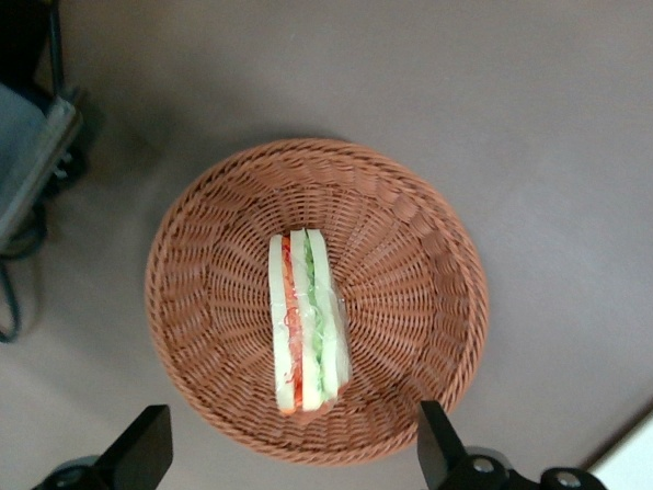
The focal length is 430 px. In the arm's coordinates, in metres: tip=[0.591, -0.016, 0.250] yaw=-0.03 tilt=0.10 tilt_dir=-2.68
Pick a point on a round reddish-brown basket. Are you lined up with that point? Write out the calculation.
Round reddish-brown basket: at (402, 254)
Spot straight below the gripper: (361, 273)
Offset right in the image ≈ 0.037 m
Offset up in the image ≈ 0.017 m
Image right, in the arm's axes = (cos(yaw), sin(yaw)) = (cos(-0.03), sin(-0.03)) = (1.000, -0.030)
Image up, in the arm's axes = (-sin(yaw), cos(yaw)) = (0.030, 1.000)
Move = offset right * image right + offset up * image up = 0.037 * (1.000, -0.030) + 0.017 * (0.030, 1.000) = (0.038, 0.016) m
Goal = tip + move = (0.591, -0.016) + (0.038, 0.016) = (0.629, 0.000) m
Length of the move = sqrt(0.038^2 + 0.016^2) = 0.041 m
Lined up (within 0.02 m)? 0.041 >= 0.02, so no
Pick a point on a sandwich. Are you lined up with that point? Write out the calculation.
Sandwich: at (310, 350)
Spot straight below the gripper: (361, 273)
Offset right in the image ≈ -0.032 m
Offset up in the image ≈ -0.037 m
Image right, in the arm's axes = (cos(yaw), sin(yaw)) = (cos(-0.03), sin(-0.03)) = (1.000, -0.030)
Image up, in the arm's axes = (-sin(yaw), cos(yaw)) = (0.030, 1.000)
Move = offset right * image right + offset up * image up = -0.032 * (1.000, -0.030) + (-0.037) * (0.030, 1.000) = (-0.033, -0.036) m
Goal = tip + move = (0.591, -0.016) + (-0.033, -0.036) = (0.558, -0.052) m
Length of the move = sqrt((-0.033)^2 + (-0.036)^2) = 0.049 m
Lined up (within 0.02 m)? 0.049 >= 0.02, so no
